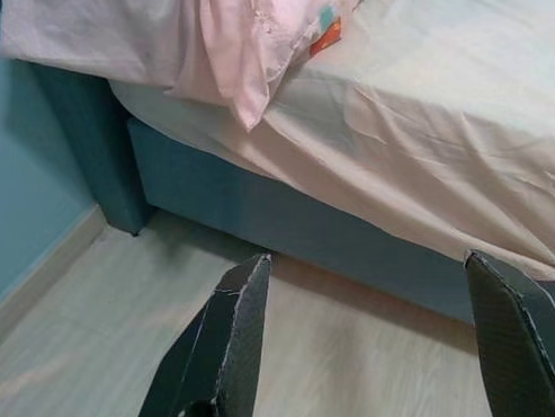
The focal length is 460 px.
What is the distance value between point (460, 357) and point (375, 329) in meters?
0.158

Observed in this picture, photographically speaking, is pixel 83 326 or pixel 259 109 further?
pixel 83 326

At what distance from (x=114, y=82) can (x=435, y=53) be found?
457 millimetres

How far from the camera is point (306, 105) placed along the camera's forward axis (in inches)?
21.61

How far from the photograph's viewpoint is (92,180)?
857 millimetres

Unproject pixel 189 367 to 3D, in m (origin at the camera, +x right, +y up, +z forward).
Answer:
(-0.014, -0.025, 0.074)

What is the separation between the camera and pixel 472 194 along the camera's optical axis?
52.4 cm

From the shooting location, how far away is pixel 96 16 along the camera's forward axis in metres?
0.524

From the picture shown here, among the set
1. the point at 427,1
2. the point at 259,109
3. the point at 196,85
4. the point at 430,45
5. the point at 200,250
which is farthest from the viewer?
the point at 200,250

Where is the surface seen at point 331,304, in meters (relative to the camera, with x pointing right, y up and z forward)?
(0.106, -0.183, 0.863)

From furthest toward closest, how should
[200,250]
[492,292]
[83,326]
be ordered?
[200,250], [83,326], [492,292]

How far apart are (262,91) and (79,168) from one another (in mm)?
535

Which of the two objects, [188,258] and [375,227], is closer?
[375,227]

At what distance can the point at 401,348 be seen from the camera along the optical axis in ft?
2.632

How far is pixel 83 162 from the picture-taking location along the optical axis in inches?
32.46

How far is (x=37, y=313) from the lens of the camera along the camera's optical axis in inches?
33.26

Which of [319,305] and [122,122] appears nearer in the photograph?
[122,122]

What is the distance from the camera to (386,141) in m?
0.532

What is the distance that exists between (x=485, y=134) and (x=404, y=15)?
0.289 metres

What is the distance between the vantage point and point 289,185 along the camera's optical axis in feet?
2.057

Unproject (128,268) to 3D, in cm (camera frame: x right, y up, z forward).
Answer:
(-28.7, -11.7, 91.1)

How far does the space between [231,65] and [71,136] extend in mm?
438

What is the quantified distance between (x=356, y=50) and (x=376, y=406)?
21.83 inches
